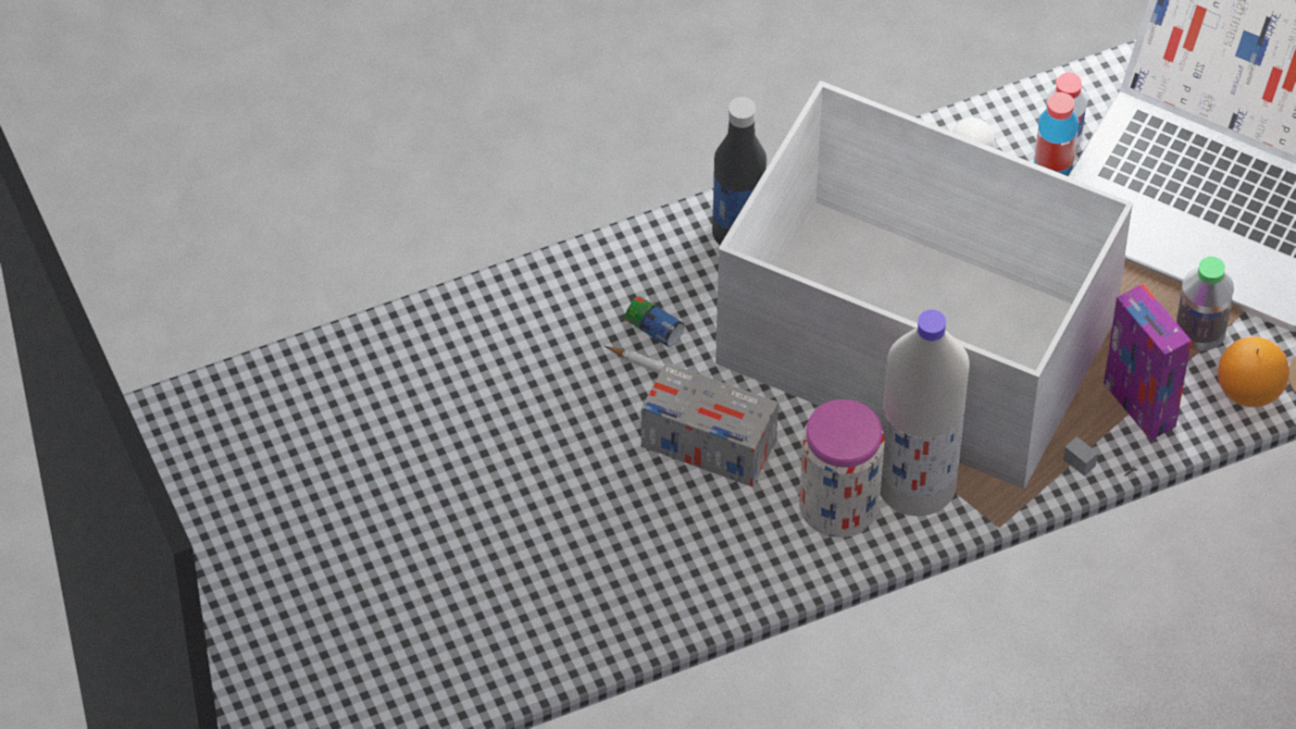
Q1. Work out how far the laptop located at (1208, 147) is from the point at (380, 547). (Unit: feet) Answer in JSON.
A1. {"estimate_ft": 3.6}

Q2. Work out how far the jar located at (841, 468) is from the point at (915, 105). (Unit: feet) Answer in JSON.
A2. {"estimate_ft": 5.7}

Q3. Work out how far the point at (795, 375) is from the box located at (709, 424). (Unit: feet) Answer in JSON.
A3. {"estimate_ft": 0.5}

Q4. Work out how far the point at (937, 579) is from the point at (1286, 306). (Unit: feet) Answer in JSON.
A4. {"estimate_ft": 3.4}

